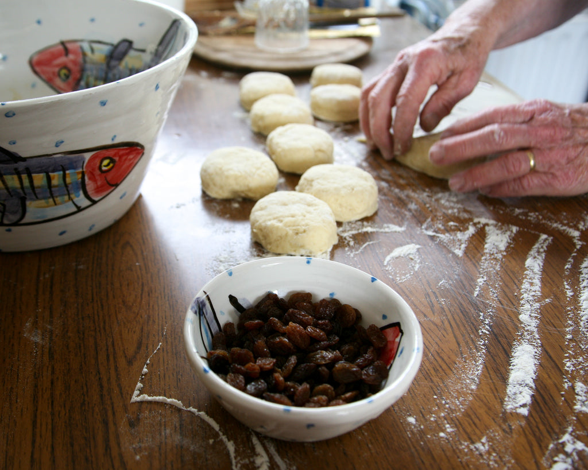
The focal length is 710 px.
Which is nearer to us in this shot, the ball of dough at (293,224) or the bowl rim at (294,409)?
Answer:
The bowl rim.
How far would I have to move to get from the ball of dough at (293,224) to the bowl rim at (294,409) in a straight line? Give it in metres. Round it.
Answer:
Approximately 0.20 meters.
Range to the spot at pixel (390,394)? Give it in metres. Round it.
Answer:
Approximately 0.36 meters.
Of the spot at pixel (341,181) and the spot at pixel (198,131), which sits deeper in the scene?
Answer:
The spot at pixel (198,131).
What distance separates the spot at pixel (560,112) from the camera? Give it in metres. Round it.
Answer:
Approximately 0.59 meters.
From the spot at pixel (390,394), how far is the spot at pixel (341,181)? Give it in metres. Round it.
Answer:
Approximately 0.26 meters.
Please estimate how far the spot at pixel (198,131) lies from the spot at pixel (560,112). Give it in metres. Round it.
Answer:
Approximately 0.34 meters.
